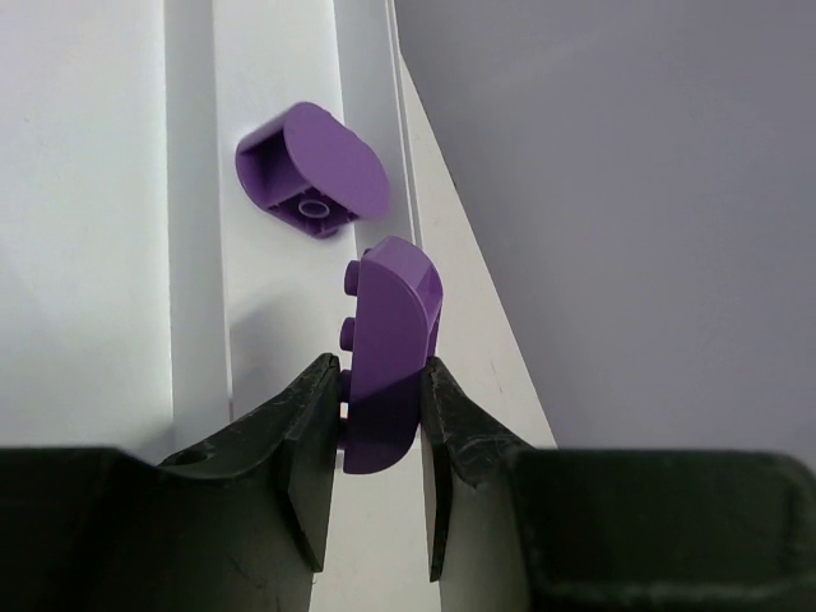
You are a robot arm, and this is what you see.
How wide is the purple rounded lego at (307, 171), so I know how far to open the claw? A rough figure will do.
Answer:
Close to 5 centimetres.
Depth estimate for the purple rounded lego at (307, 171), please. A rough figure will do.
Answer:
19 centimetres.
